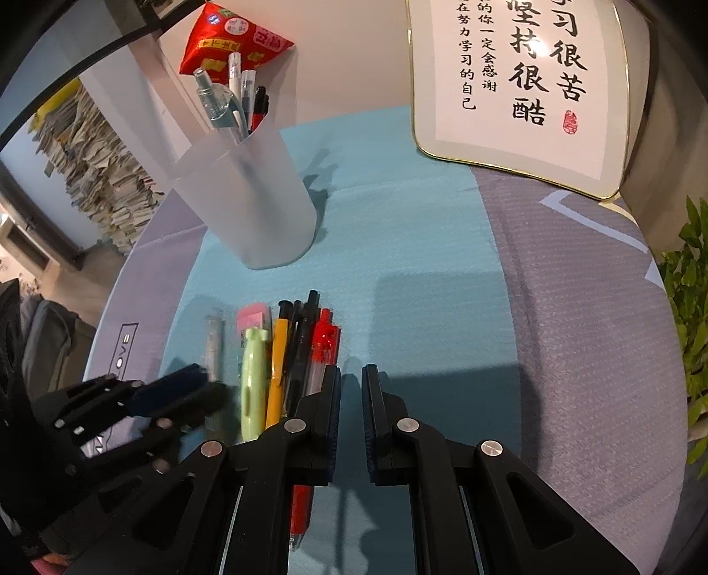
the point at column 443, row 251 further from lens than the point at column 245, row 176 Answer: yes
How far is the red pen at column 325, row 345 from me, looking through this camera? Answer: 147 mm
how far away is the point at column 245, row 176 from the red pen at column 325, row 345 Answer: 102 mm
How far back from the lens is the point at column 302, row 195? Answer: 173 mm
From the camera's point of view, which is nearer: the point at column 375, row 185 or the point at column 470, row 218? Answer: the point at column 470, row 218
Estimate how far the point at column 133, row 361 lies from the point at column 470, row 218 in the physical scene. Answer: 308 mm
